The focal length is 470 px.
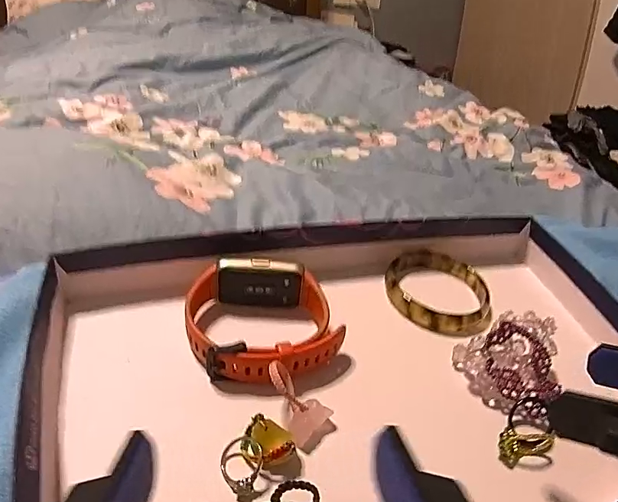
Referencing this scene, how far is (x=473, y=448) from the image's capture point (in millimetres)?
177

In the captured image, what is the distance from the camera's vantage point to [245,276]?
0.735 feet

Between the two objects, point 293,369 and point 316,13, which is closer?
point 293,369

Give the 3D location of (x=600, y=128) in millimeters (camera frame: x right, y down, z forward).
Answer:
(1033, -465, 1405)

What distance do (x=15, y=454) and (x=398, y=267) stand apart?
213 mm

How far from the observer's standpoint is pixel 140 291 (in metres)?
0.23

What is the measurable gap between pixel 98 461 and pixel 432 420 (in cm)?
13.8

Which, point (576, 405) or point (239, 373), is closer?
point (576, 405)

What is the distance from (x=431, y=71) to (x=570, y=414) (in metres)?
2.67

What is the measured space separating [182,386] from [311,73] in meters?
1.01

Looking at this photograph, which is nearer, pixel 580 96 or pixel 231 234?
pixel 231 234

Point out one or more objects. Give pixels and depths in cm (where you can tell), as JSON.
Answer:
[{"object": "orange watch", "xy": [259, 315], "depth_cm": 23.0}, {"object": "shallow tray", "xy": [51, 377], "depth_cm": 16.9}, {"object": "silver ring", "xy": [240, 472]}, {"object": "mottled bangle", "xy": [439, 292]}]

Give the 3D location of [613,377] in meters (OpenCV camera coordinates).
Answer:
(0.138, 0.050, 0.173)

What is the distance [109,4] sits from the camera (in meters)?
1.51

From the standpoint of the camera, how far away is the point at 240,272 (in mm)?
223

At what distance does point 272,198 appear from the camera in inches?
20.52

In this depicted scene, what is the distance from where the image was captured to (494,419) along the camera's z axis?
0.628 feet

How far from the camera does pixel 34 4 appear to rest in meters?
1.50
